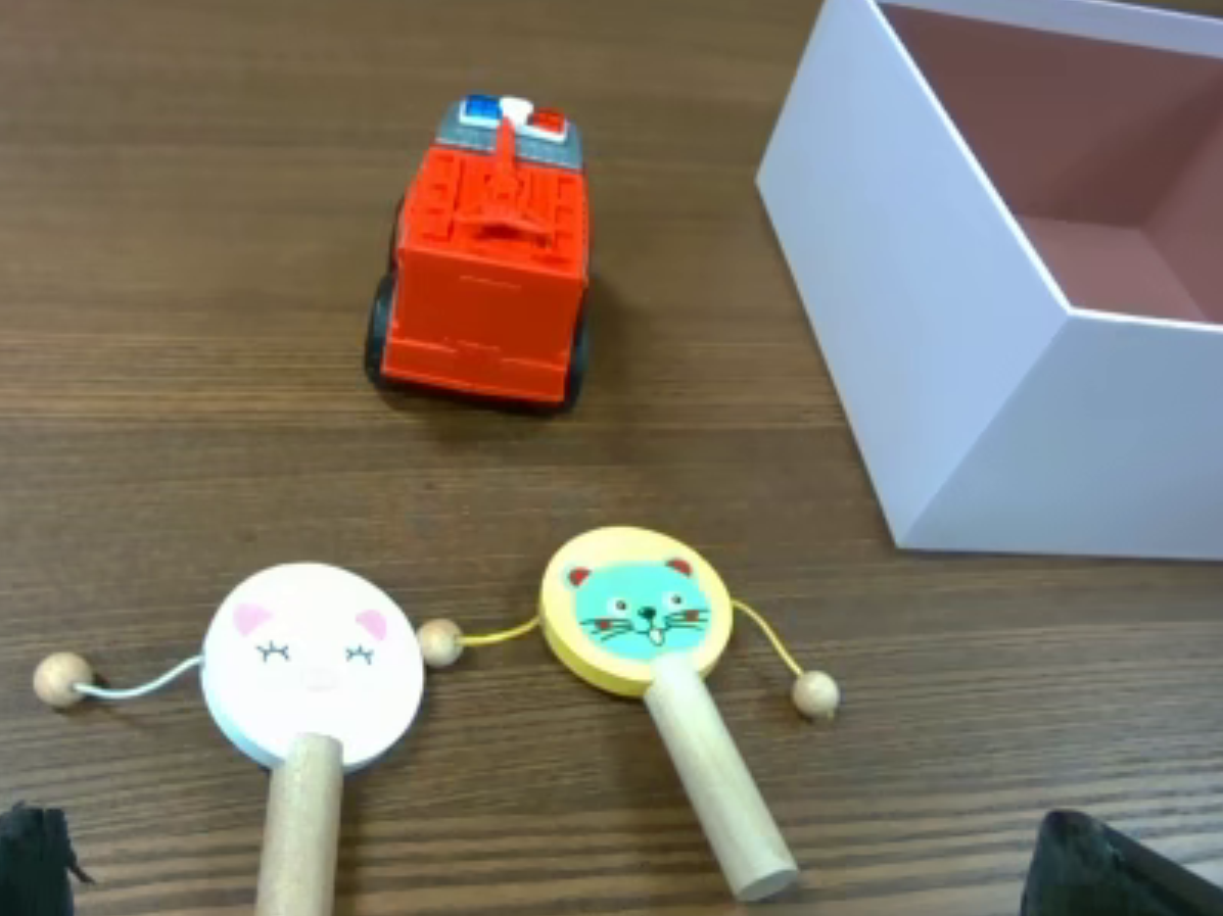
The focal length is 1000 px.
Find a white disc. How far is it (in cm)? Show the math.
Location: (311, 641)
Edges: (203, 667), (421, 667)
Apparent size = 421 - 203 = 218 px
Real size ≈ 4.8 cm
Distance = focal length × real size / apparent size = 1000 × 4.8 / 218 = 22.0 cm
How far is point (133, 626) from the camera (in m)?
0.236
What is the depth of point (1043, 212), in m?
0.433
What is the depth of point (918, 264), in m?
0.287
